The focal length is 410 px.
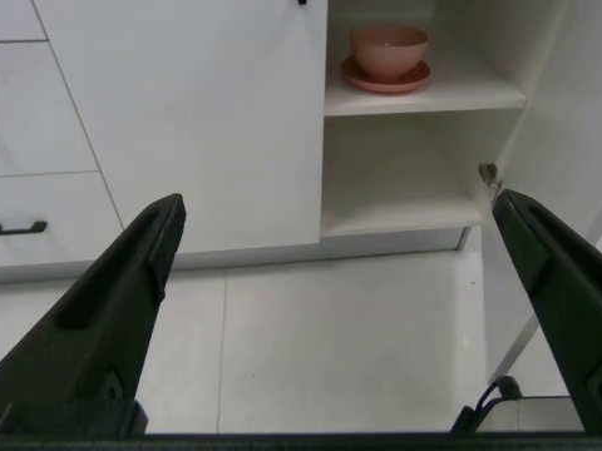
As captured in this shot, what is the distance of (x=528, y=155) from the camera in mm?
744

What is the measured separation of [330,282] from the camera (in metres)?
0.931

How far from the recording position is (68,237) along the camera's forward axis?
0.816 metres

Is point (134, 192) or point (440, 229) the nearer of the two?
point (134, 192)

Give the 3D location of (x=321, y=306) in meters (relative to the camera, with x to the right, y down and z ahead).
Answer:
(0.046, 0.176, 0.885)

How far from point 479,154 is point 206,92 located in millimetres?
598

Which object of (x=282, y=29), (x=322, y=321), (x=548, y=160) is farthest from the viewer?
(x=322, y=321)

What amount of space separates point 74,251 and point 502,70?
92.2 centimetres

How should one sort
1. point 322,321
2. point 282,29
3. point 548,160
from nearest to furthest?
1. point 282,29
2. point 548,160
3. point 322,321

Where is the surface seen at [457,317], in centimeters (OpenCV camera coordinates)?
(33.3, 19.7, 85.9)

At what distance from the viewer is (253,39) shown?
59.0 cm

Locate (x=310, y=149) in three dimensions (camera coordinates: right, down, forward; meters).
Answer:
(0.017, -0.130, 0.708)

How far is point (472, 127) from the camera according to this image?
908mm

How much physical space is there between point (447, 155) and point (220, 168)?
60.2cm

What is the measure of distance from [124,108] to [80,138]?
0.326 feet

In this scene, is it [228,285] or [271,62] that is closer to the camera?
[271,62]

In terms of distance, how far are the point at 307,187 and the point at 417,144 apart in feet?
1.546

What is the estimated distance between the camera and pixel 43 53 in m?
0.598

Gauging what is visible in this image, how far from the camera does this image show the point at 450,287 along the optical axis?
0.918 m

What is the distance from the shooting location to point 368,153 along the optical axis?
107.2 centimetres

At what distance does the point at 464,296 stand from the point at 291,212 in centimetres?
43.7

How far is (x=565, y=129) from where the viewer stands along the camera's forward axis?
0.655 metres

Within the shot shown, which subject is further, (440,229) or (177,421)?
(440,229)
